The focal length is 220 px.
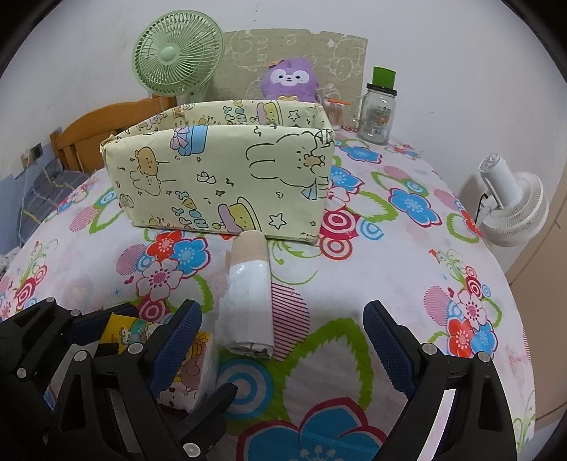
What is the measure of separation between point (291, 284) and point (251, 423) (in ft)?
0.330

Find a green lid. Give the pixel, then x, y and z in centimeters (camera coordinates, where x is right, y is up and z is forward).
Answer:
(384, 77), at (22.0, 35.4, 32.9)

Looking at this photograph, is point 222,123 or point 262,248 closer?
point 262,248

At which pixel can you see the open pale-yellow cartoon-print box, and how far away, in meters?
(227, 177), 0.145 meters

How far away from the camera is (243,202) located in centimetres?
16.0

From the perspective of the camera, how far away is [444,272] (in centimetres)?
16.7

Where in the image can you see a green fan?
[177,53]

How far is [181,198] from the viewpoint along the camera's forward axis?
0.160m

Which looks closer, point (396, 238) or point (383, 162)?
point (396, 238)

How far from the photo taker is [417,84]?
1.297 feet

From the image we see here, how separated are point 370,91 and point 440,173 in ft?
1.299

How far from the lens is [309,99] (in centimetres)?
41.8

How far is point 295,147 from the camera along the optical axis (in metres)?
0.126

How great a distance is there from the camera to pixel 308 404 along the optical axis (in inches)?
3.83

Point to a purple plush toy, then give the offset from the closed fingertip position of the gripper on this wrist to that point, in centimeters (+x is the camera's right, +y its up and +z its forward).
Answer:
[289,80], offset (1.6, 41.1, 27.1)

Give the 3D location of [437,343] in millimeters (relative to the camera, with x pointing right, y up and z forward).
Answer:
(115, -74, 118)

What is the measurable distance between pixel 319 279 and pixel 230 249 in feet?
0.253

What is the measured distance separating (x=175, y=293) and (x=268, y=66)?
569 millimetres

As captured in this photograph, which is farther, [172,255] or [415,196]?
[415,196]

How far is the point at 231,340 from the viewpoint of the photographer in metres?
0.107

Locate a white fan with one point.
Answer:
(514, 209)

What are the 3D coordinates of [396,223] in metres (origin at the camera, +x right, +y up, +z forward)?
(0.125, 0.022, 0.216)
